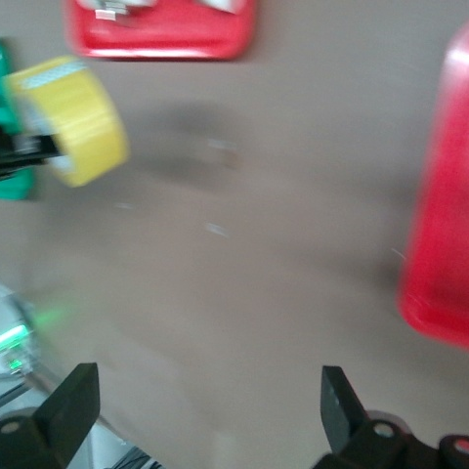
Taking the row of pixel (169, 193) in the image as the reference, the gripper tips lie below it.
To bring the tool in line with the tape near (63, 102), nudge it left.
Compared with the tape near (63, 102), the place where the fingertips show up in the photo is lower.
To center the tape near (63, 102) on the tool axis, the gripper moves 0.15 m to the left and 0.16 m up.
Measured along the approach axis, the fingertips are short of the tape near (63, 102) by 0.21 m.
